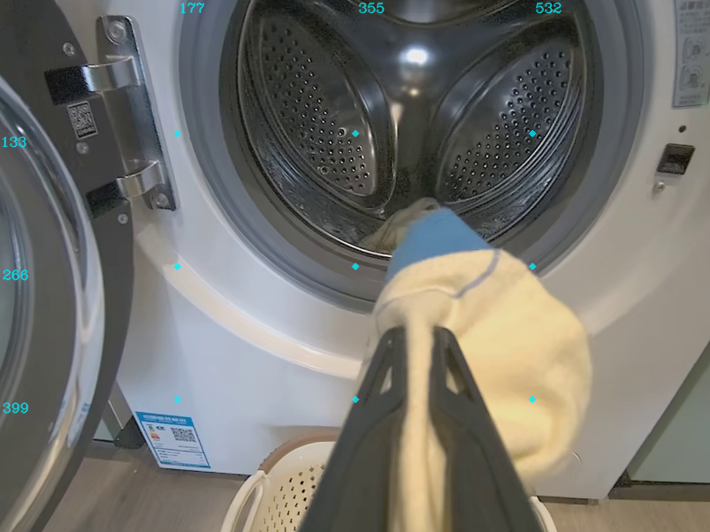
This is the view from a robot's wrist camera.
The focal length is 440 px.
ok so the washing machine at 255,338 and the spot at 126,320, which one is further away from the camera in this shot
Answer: The washing machine at 255,338.
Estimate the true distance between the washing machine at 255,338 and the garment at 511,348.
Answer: 37.4 cm.
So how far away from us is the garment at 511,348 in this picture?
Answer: 9.3 cm.
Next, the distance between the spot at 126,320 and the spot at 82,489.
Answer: 43.3 cm.
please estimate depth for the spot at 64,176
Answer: 19.9 cm.
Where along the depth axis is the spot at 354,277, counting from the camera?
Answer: 40.8 cm.
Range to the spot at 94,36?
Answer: 30.6 cm.
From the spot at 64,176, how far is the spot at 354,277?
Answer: 24.7 cm.
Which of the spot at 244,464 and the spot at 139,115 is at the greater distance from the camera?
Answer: The spot at 244,464.
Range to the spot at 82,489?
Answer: 63.4 cm.
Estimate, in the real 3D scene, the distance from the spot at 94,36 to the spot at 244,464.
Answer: 48.9 cm.
